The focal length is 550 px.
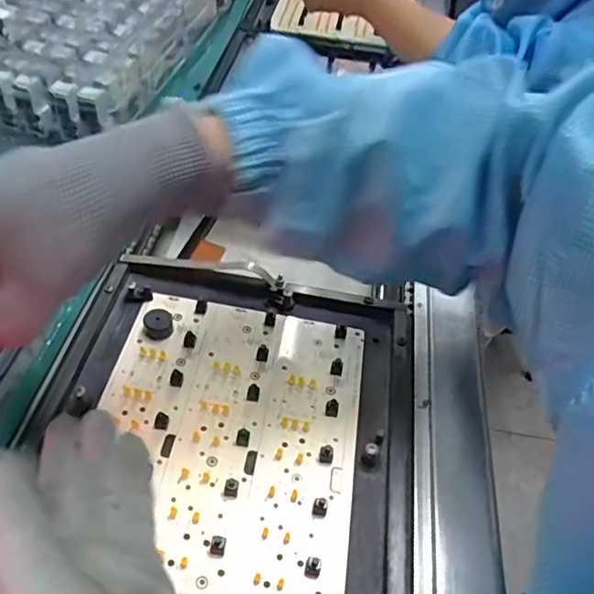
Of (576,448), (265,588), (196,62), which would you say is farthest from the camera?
(196,62)

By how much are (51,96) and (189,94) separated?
15.8 cm

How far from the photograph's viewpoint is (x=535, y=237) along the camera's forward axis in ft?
0.94

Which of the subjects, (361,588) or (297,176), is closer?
(297,176)

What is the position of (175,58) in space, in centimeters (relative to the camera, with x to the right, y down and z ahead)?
(-13.7, -26.3, 62.7)

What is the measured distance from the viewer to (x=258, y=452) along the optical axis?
0.34 metres

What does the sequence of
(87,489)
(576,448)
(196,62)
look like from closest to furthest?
(576,448), (87,489), (196,62)

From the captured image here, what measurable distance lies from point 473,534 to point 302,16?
2.110 ft

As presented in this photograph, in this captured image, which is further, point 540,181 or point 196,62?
point 196,62

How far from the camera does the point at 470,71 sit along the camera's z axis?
29.8cm

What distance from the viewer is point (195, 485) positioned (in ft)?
1.05

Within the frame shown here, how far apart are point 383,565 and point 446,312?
0.20m

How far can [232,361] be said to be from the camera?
0.38 m

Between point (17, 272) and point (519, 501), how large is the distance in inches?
44.02

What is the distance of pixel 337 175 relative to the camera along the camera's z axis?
0.864ft

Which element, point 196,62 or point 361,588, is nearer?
point 361,588

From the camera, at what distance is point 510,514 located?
1.09 meters

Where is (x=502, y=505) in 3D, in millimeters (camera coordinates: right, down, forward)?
(400, 412, 1096)

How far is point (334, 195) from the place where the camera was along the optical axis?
10.59 inches

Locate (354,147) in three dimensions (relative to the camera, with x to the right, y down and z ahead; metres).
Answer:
(0.025, -0.068, 0.264)

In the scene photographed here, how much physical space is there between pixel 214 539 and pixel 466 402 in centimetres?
19.6

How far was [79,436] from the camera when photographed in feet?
0.90

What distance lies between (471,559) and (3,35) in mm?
595
